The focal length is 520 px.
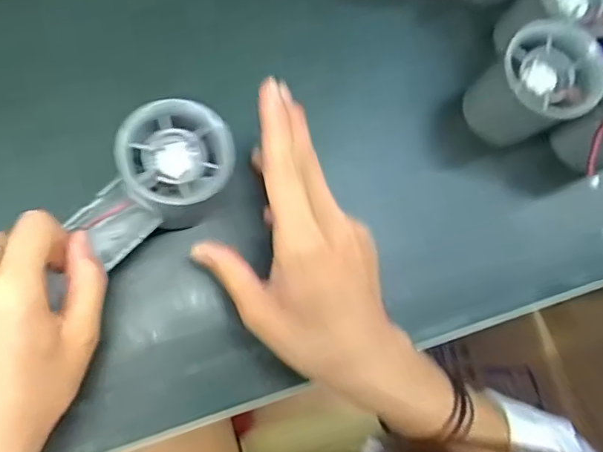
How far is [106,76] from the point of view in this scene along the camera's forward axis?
44.3cm

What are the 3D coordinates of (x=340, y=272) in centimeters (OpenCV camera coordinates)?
(1.6, 2.2, 25.5)

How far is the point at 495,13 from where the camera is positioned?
1.234 ft

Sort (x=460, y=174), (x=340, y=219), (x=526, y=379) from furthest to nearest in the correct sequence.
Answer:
(x=526, y=379) > (x=460, y=174) > (x=340, y=219)

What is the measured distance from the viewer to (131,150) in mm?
254

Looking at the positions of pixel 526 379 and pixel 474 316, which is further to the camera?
pixel 526 379

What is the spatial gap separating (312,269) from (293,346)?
0.137 feet

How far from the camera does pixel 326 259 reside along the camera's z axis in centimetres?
24.9

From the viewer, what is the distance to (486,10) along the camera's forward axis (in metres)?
0.378

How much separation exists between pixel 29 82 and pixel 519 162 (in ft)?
1.284

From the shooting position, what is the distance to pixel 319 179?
0.877ft

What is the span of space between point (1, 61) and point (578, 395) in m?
0.666

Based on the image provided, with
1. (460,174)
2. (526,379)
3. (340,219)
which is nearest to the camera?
(340,219)

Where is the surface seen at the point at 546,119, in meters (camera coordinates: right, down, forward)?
(0.132, -0.059, 0.324)

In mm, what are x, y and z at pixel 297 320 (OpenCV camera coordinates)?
(-4, 46, 254)

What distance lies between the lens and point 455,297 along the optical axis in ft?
1.406

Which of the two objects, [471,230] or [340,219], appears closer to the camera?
[340,219]

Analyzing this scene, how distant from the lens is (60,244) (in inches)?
9.20

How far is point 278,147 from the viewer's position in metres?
0.245

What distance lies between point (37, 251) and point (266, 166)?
0.368 feet

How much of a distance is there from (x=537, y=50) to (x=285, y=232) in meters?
0.189

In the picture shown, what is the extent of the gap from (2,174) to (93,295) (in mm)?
278
